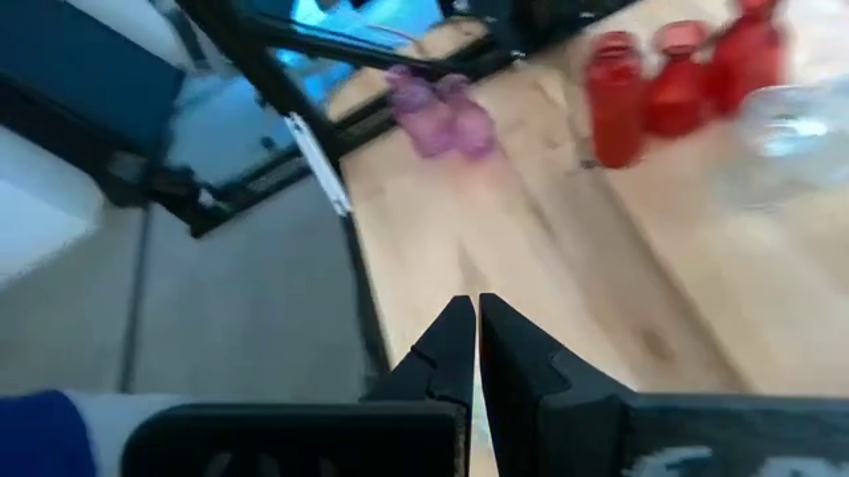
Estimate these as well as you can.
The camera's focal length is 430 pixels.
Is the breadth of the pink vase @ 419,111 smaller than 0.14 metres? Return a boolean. true
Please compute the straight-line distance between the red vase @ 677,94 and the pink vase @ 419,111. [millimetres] 285 millimetres
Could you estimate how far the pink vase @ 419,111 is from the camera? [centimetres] 54.1 centimetres
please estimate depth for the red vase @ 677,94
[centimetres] 38.4 centimetres
